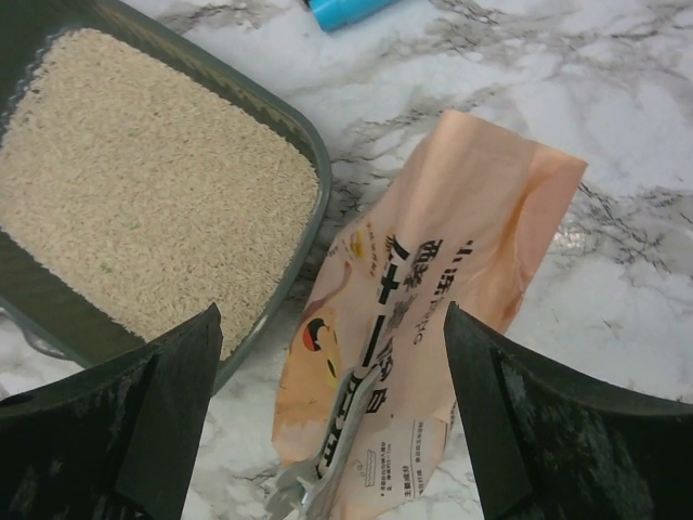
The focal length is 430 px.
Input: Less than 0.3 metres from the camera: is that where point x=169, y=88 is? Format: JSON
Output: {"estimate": false}
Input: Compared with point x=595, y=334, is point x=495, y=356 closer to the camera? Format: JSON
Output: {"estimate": true}
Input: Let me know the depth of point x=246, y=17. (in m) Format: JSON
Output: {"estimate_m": 0.362}
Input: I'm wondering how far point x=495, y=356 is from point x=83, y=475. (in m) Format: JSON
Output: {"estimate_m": 0.085}
